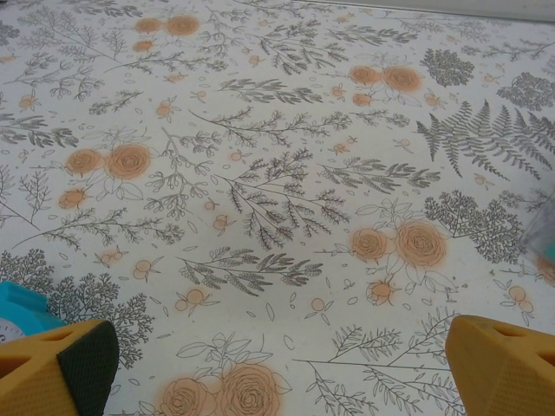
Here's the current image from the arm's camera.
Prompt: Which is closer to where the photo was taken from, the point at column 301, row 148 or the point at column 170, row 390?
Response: the point at column 170, row 390

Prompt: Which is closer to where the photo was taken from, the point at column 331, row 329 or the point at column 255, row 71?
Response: the point at column 331, row 329

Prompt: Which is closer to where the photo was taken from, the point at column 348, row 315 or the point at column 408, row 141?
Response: the point at column 348, row 315

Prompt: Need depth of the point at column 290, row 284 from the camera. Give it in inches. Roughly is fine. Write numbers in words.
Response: ten inches

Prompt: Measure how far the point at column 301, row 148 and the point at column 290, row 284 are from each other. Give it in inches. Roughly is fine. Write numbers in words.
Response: five inches

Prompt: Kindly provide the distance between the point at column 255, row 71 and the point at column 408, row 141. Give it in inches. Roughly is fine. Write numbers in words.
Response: seven inches

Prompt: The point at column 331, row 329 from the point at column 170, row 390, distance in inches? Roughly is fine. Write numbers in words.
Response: five inches

